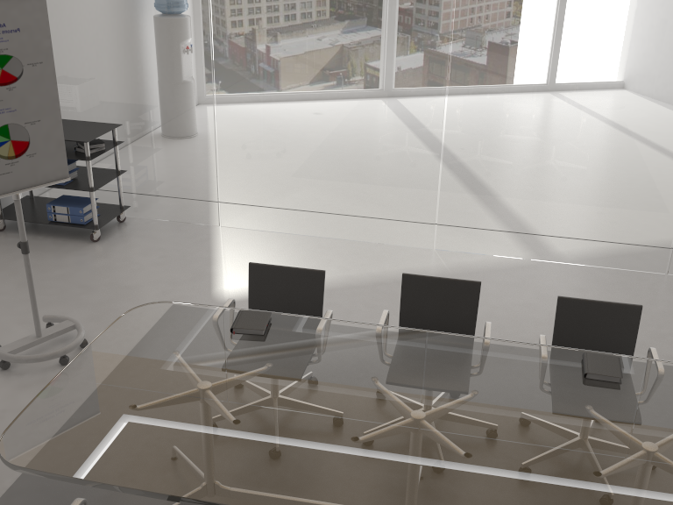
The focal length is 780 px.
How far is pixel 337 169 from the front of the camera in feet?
21.0

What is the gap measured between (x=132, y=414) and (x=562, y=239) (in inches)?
164

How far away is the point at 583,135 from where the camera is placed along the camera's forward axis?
5.85 m

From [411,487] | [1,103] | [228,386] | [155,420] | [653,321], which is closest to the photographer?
[411,487]

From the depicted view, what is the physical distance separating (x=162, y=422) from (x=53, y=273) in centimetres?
325

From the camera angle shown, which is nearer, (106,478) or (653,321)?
(106,478)

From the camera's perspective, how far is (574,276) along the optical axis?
6.05m

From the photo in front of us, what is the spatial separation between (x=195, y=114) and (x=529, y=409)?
4265mm

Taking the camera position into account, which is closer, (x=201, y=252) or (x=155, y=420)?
(x=155, y=420)

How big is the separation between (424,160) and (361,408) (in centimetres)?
343

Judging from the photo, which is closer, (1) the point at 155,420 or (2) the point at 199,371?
(1) the point at 155,420

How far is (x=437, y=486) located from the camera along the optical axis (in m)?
2.70

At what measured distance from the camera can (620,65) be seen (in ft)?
18.4

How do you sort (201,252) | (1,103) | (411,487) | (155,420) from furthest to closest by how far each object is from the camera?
1. (201,252)
2. (1,103)
3. (155,420)
4. (411,487)

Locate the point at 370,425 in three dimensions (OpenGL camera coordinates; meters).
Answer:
(0.13, -0.68, -3.02)

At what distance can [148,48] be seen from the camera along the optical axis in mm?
6358

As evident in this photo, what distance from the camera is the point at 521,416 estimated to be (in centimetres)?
309

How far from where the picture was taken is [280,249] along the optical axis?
21.0 ft

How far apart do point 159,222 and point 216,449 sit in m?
4.30

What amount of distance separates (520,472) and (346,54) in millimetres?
4039

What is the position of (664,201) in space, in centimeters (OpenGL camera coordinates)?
(253, 40, -590)

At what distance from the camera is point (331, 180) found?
6.45 meters

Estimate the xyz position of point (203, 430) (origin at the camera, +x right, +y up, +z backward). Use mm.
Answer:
(-506, -681, -2973)
